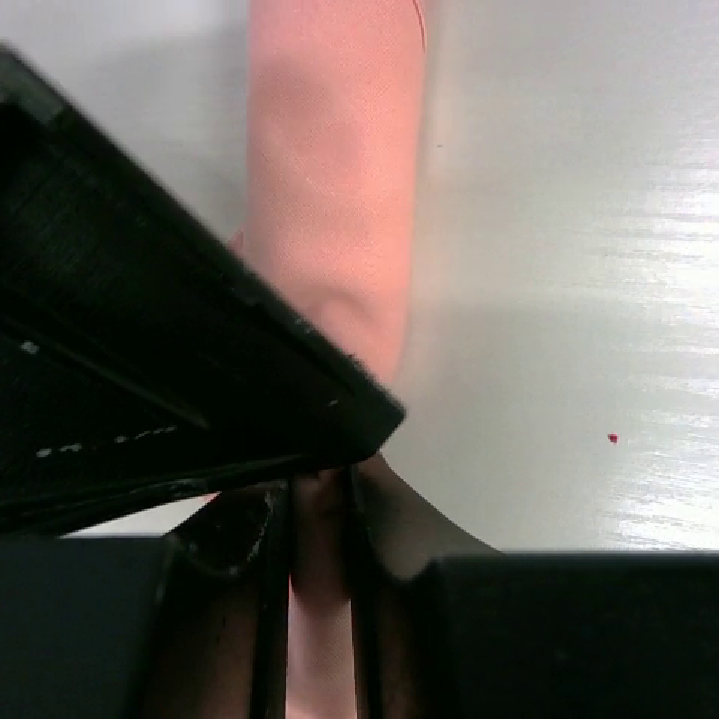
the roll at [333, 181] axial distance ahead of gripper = 2.9 cm.
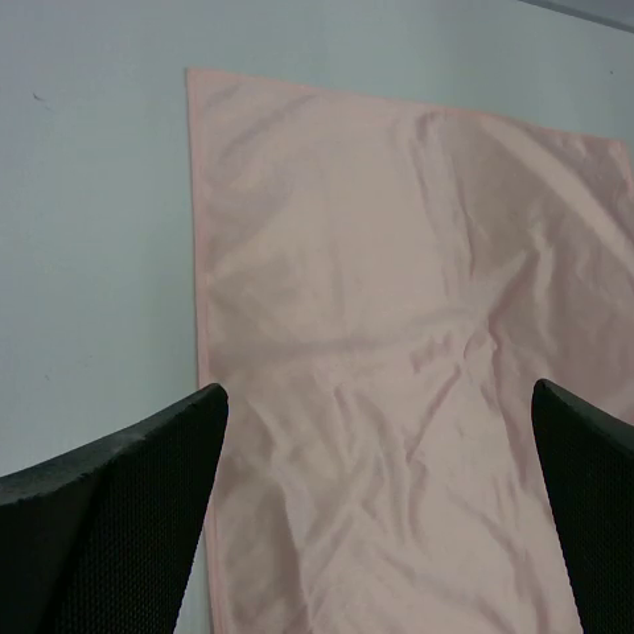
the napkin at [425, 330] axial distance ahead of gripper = 19.0 cm.
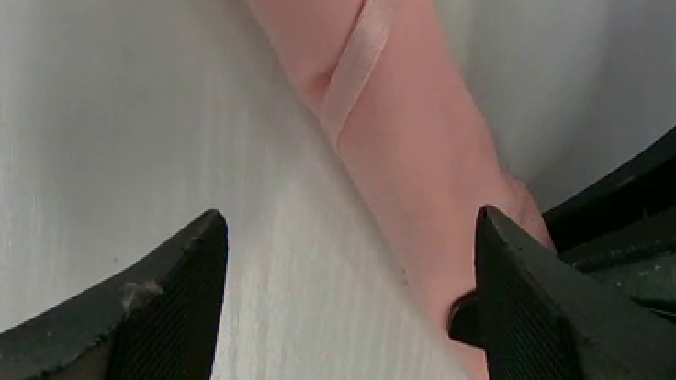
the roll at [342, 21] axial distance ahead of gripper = 4.7 cm.
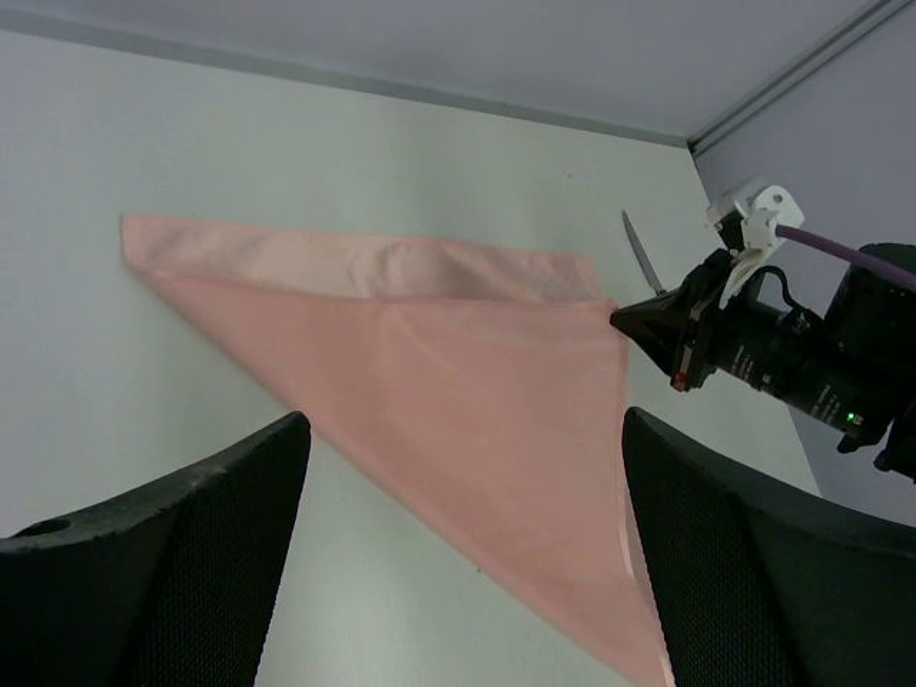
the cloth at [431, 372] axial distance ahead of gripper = 23.6 cm.
